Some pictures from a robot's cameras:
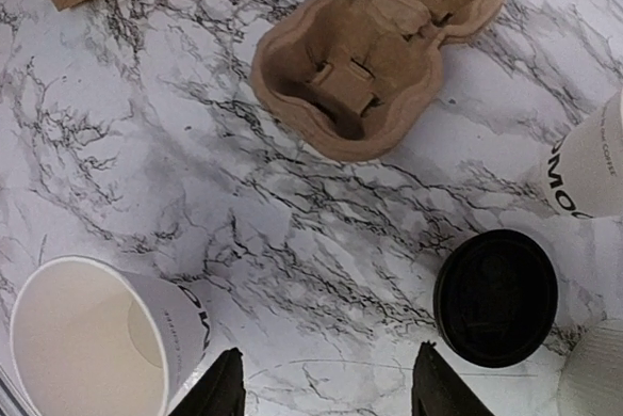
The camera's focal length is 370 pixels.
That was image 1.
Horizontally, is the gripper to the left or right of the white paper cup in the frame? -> right
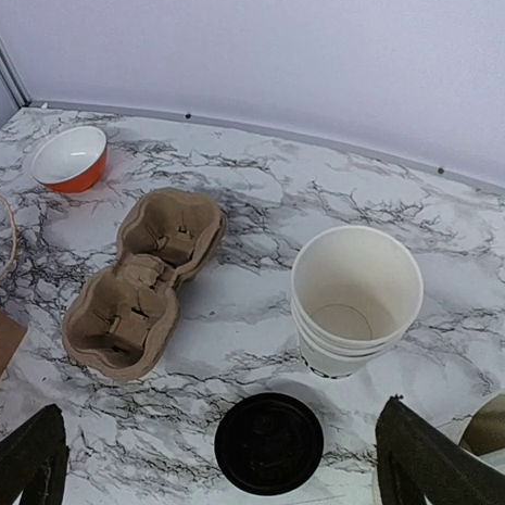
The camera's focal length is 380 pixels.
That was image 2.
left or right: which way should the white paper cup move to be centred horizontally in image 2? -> left
